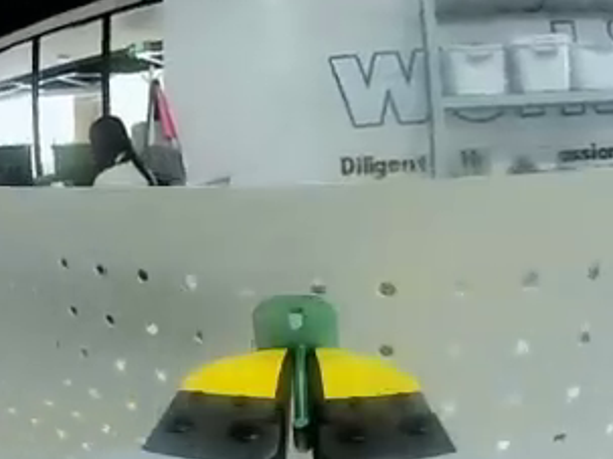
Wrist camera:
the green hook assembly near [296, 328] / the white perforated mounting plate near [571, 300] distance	0.10 metres
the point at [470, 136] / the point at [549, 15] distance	0.93 metres
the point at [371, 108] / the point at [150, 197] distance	2.55 metres
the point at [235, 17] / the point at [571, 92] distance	2.01 metres
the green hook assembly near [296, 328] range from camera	0.12 metres
